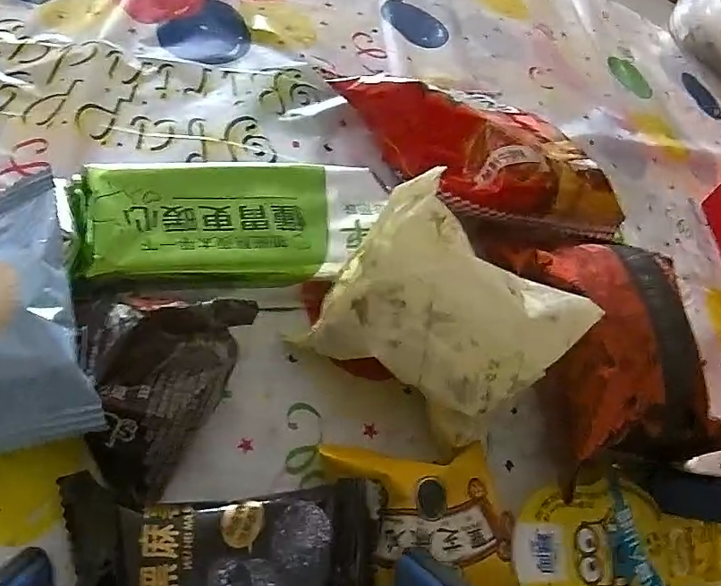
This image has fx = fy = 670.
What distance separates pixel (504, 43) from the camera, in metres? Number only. 0.384
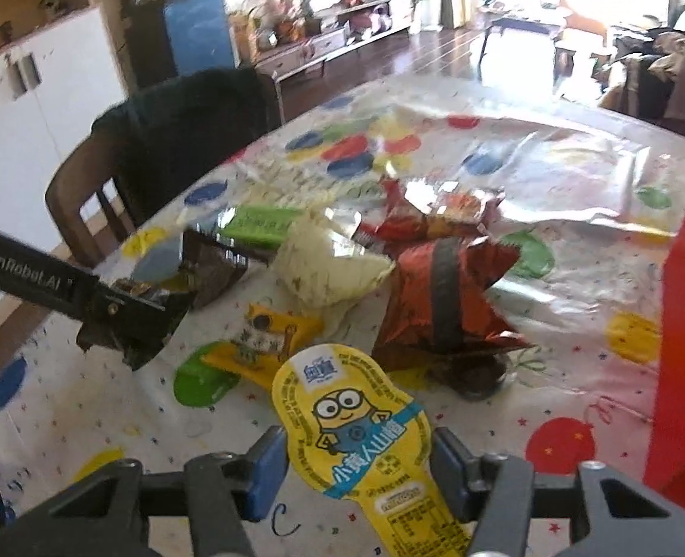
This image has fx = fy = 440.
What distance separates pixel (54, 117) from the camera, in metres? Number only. 1.489
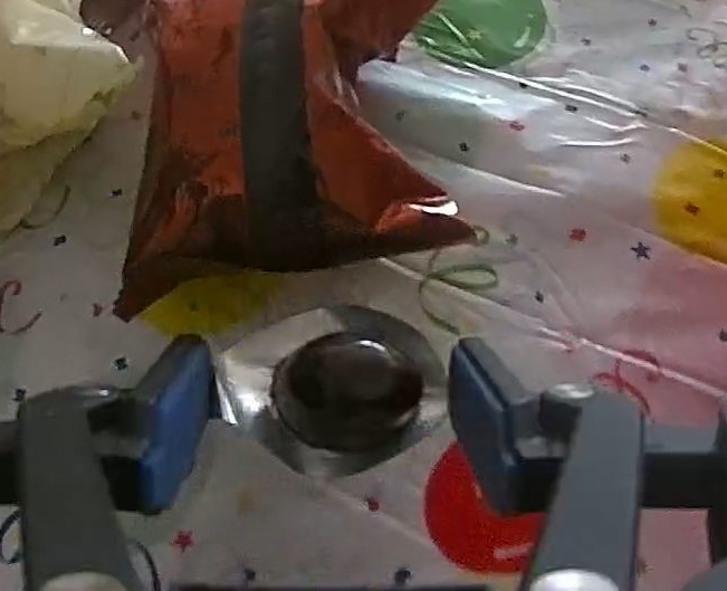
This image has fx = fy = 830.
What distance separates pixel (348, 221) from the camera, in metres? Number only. 0.181
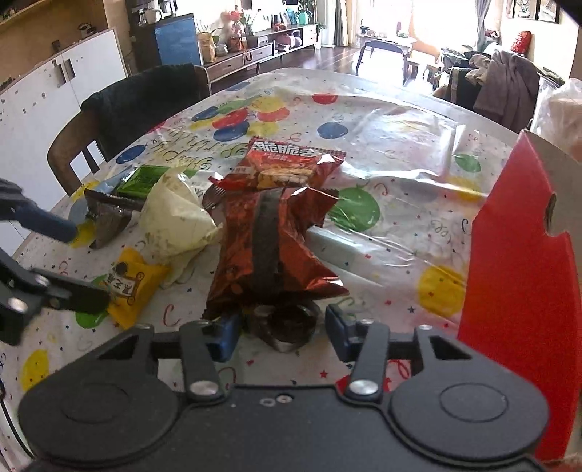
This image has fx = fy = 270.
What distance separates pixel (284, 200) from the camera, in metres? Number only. 0.147
